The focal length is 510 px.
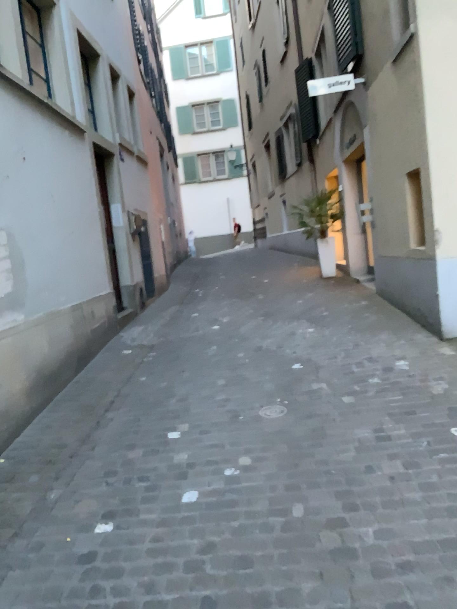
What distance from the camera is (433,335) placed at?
4664 mm

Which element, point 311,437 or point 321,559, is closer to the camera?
point 321,559

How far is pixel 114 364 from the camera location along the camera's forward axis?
4.88 metres

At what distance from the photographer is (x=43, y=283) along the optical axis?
4.14 m

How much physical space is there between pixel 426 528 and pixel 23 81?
13.2ft

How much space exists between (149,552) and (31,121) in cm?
347

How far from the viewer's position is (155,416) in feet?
11.7

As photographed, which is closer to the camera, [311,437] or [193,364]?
[311,437]

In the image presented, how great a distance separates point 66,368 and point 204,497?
7.78 feet

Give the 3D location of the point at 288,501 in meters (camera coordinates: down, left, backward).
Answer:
(0.96, -0.28, -2.39)

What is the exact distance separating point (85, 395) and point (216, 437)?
4.78ft

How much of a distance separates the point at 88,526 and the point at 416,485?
1.55 metres

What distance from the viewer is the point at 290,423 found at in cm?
323

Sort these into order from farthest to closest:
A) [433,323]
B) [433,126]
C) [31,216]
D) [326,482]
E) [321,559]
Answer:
1. [433,323]
2. [433,126]
3. [31,216]
4. [326,482]
5. [321,559]

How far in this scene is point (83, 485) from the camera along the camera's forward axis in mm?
2727

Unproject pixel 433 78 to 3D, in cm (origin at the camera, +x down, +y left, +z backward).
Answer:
(-188, -177, -437)

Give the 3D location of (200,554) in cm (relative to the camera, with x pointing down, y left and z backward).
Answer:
(105, 11, -209)

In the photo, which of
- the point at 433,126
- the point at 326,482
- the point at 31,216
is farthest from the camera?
the point at 433,126

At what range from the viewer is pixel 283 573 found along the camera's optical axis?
193 cm

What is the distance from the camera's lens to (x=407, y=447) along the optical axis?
276 cm

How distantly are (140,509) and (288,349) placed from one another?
8.58 feet

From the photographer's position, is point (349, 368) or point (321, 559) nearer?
point (321, 559)

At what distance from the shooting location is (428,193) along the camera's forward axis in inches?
171
